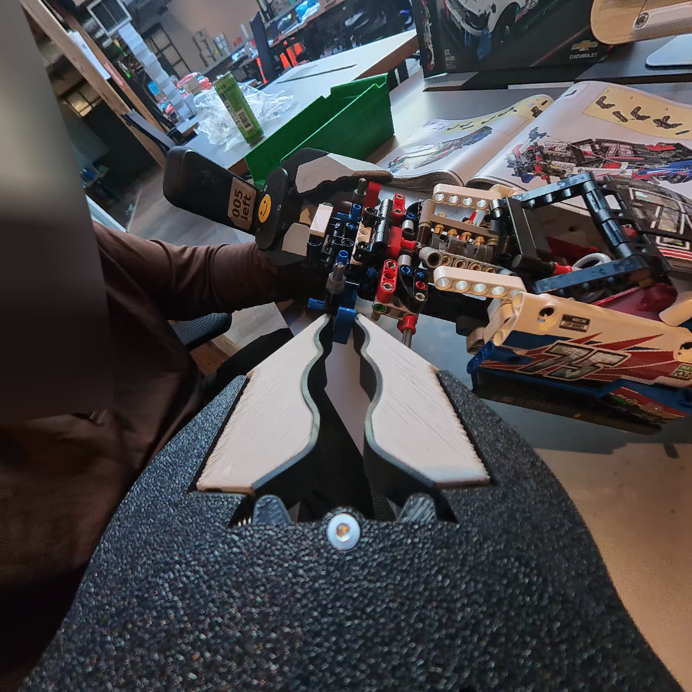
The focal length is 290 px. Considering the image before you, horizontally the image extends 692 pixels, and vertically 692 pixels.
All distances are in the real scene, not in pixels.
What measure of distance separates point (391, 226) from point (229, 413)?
12.7cm

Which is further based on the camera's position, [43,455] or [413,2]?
[413,2]

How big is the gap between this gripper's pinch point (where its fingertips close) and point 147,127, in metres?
3.647

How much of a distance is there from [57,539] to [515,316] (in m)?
0.380

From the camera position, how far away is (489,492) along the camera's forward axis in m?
0.062

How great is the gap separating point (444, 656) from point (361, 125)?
0.730m

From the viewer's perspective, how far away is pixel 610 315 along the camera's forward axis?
11.9 centimetres

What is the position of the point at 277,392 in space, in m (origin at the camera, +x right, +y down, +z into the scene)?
(-0.021, 0.014, 0.088)

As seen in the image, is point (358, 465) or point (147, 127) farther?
point (147, 127)

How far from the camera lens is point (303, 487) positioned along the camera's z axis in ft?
0.236

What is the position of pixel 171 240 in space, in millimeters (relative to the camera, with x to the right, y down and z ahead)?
(-2072, -1248, 3438)

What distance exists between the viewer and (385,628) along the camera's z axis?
0.135ft

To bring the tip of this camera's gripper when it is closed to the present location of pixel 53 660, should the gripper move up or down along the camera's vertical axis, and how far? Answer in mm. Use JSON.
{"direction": "down", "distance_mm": 58}

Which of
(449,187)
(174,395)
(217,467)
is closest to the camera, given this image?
(217,467)

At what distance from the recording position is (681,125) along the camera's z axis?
31.7 cm

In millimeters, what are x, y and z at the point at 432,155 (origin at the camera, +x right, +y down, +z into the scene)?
(145, -318, 485)

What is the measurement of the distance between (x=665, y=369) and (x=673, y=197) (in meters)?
0.085

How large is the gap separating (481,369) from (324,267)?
0.101m

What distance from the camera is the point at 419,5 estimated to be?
2.165 ft

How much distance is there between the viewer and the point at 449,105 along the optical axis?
609 mm

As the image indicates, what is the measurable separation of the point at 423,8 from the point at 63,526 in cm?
108.9

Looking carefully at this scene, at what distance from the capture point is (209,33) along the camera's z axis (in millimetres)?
4841

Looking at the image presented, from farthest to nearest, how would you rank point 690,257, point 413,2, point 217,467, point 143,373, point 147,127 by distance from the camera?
point 147,127
point 413,2
point 143,373
point 690,257
point 217,467

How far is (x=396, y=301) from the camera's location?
0.499 feet

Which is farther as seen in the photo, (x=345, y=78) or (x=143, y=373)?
(x=345, y=78)

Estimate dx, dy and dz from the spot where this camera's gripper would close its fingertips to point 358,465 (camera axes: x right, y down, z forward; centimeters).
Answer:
(1.2, 12.3, 11.3)

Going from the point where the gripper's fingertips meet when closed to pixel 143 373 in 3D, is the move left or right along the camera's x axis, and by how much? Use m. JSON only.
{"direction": "left", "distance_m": 0.261}
